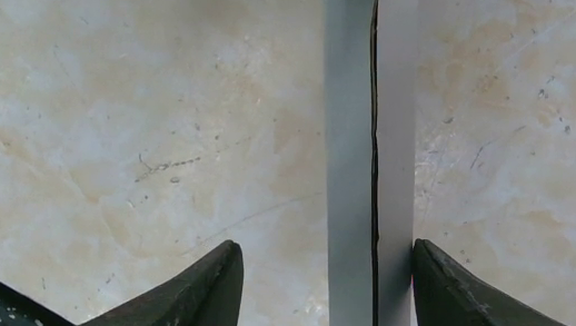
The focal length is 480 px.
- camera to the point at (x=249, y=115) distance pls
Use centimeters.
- Maybe 21.8 centimeters.
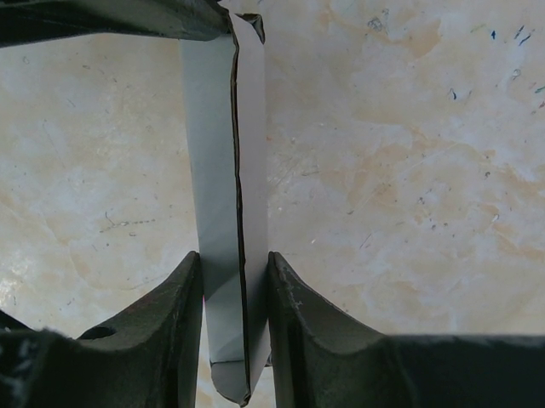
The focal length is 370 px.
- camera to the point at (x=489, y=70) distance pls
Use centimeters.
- Maybe 20.3 centimeters.
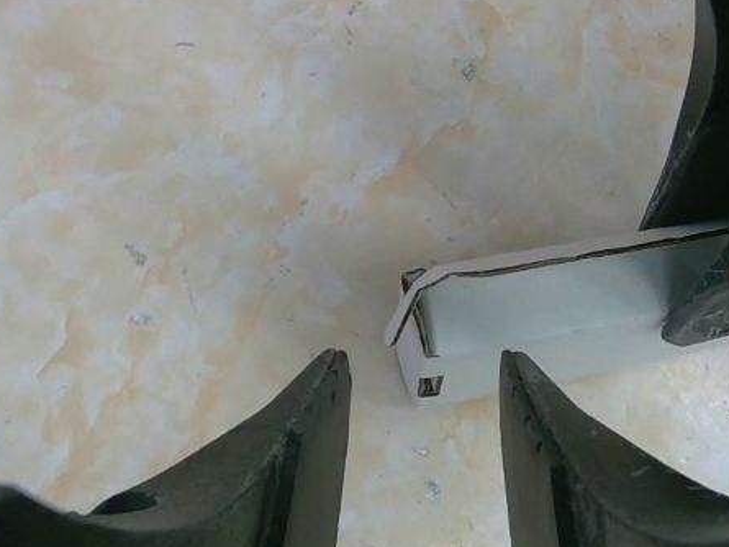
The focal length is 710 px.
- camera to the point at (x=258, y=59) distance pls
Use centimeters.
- Maybe 30.0 centimeters.
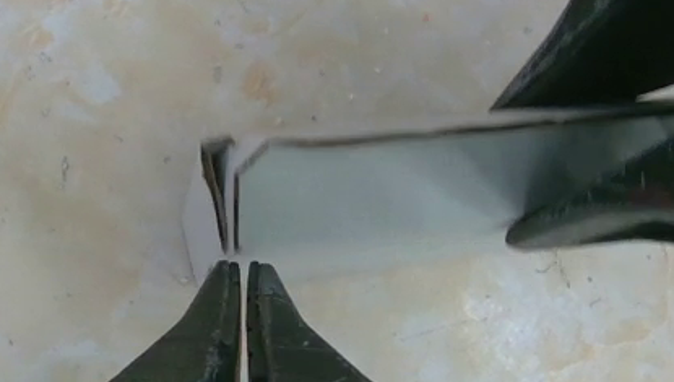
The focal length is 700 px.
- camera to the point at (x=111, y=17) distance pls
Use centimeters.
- Maybe 23.4 centimeters.
